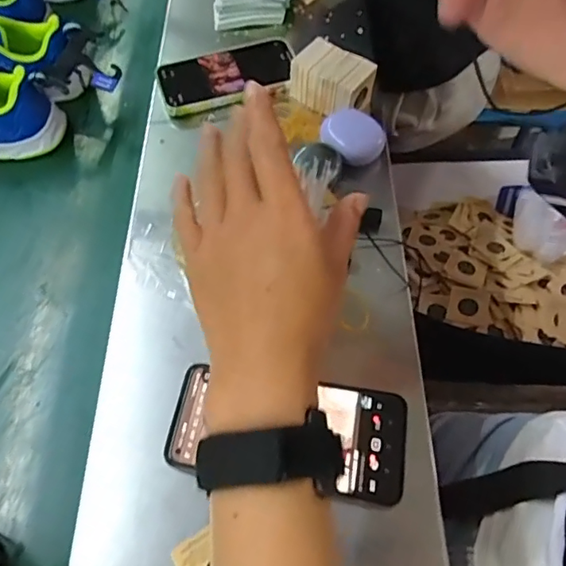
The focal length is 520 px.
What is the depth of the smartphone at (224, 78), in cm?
55.6
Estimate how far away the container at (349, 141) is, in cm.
49.0
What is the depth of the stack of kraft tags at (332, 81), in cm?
51.5
